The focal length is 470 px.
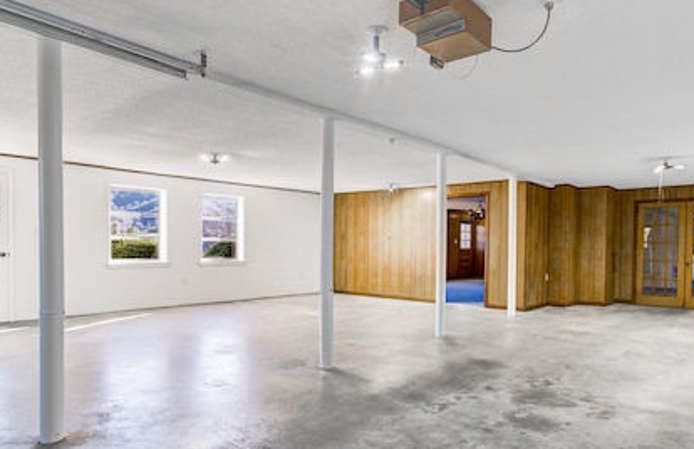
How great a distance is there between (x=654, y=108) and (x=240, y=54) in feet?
11.5

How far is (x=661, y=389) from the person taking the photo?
3876 millimetres

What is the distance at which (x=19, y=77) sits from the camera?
373 centimetres

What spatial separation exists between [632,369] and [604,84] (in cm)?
275

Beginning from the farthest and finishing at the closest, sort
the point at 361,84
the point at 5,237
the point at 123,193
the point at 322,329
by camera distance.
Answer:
the point at 123,193, the point at 5,237, the point at 322,329, the point at 361,84

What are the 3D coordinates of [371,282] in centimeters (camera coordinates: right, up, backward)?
(57, -135, -1079)

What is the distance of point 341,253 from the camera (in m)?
11.4

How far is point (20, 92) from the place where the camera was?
411cm

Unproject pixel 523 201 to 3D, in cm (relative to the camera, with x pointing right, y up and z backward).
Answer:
(318, 38, -851)

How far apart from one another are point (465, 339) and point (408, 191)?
189 inches

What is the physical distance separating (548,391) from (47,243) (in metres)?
3.79

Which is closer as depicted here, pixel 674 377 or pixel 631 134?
pixel 674 377

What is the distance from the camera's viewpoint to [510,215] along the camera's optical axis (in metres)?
8.12

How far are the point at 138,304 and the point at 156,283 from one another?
467mm

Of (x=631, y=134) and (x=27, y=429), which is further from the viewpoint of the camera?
(x=631, y=134)

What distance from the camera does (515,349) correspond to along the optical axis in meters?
5.39

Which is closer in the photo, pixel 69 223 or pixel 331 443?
pixel 331 443

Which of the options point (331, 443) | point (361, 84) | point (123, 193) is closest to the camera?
point (331, 443)

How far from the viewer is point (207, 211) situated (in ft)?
31.0

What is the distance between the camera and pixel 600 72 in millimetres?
3363

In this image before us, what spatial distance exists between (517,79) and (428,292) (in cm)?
673

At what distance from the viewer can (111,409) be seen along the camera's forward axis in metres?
3.35

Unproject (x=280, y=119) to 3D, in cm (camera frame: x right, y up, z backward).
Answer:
(-65, 102, -477)
